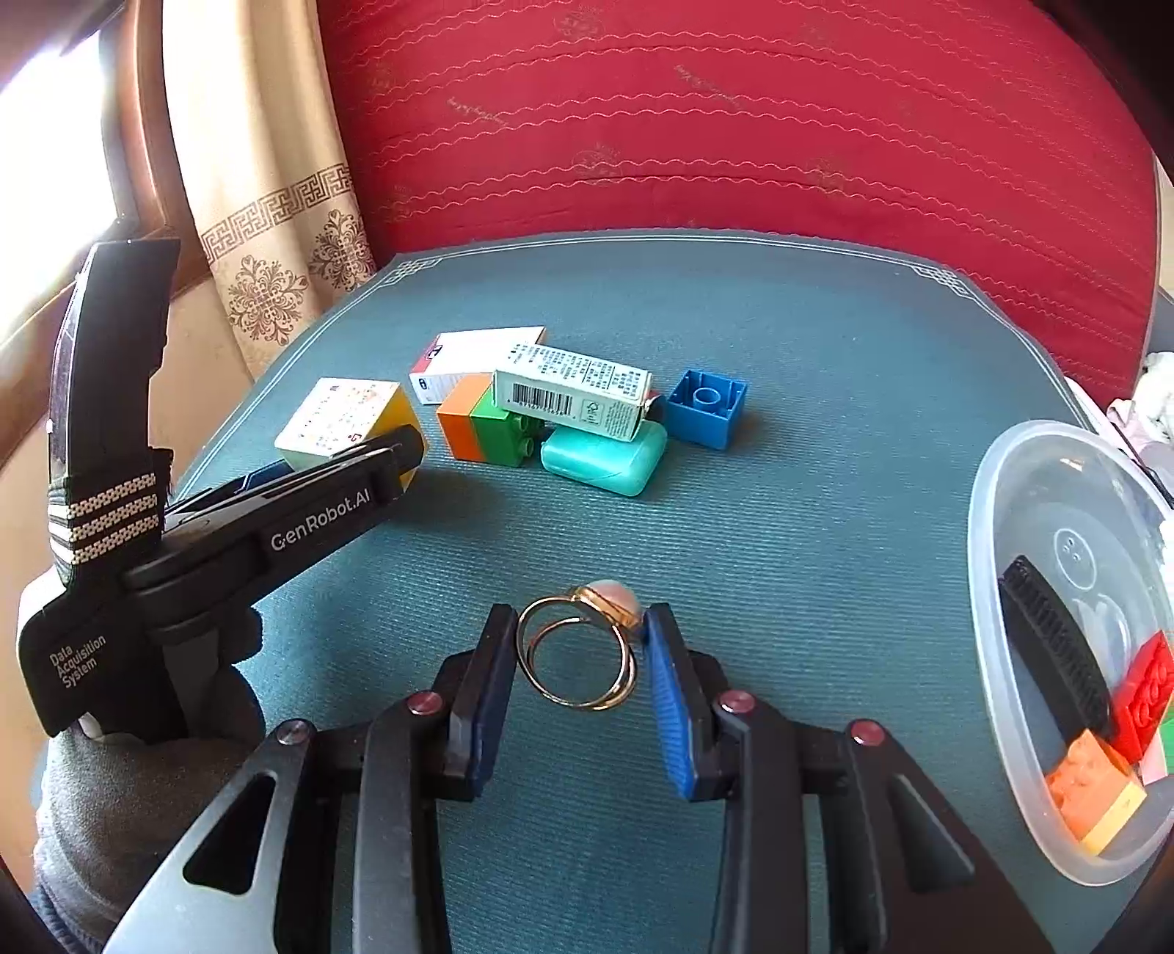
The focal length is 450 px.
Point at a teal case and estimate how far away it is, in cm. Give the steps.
Pixel: (602, 456)
Endpoints: (553, 432), (657, 464)
Size in the image = √((657 - 553)² + (464 - 432)²) = 109 px
True size ≈ 4.8 cm
Depth = focal length × true size / size in the image = 450 × 4.8 / 109 = 19.8 cm
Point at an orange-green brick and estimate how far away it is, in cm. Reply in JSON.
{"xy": [478, 426], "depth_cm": 20.1}
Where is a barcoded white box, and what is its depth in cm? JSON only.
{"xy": [573, 390], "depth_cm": 17.8}
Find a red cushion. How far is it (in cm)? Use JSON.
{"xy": [734, 133], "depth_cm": 40.5}
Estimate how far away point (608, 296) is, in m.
0.334
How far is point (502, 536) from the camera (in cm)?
18.8
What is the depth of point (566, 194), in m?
0.507
